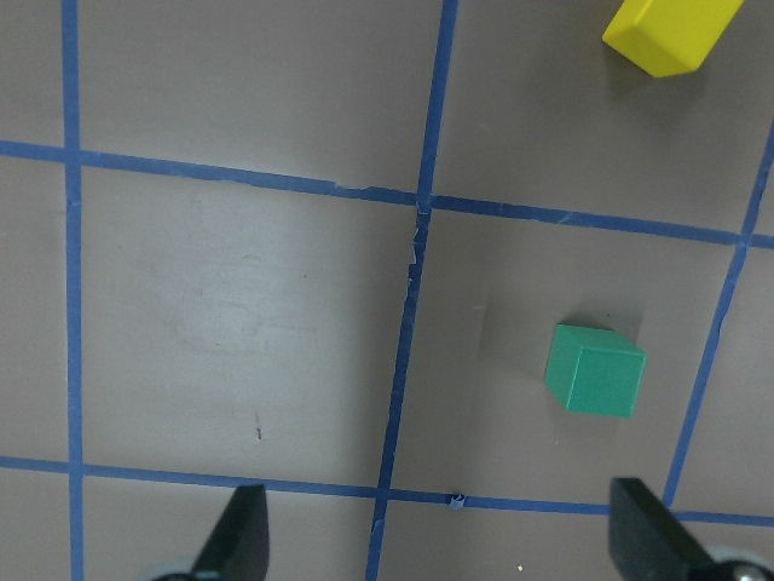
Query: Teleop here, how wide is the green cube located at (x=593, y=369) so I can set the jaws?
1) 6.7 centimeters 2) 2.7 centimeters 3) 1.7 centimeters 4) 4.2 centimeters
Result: 1)
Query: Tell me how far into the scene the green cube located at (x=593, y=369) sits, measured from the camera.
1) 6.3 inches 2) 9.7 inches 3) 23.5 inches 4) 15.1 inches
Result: 4)
